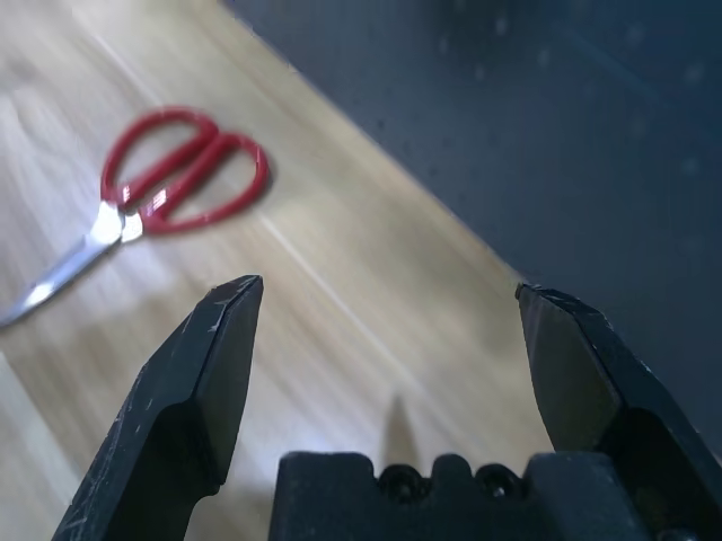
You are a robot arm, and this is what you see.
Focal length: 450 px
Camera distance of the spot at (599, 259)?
21.6 cm.
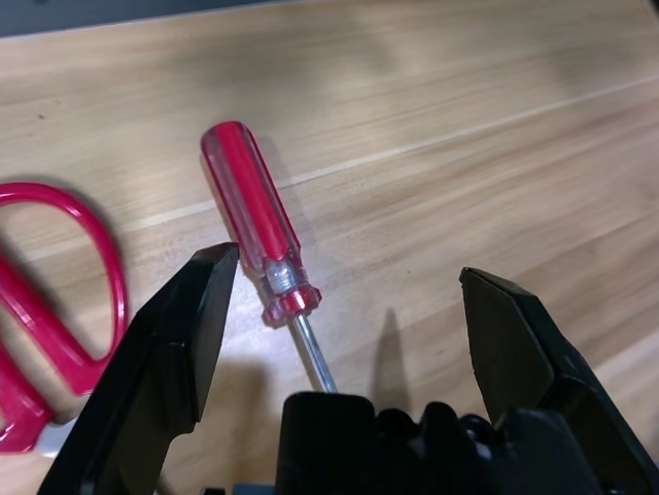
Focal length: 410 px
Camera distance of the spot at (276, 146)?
19.2 cm.
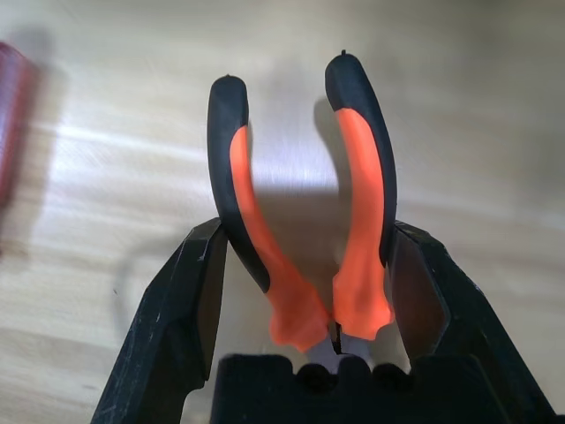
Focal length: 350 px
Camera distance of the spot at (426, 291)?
8.9 cm.
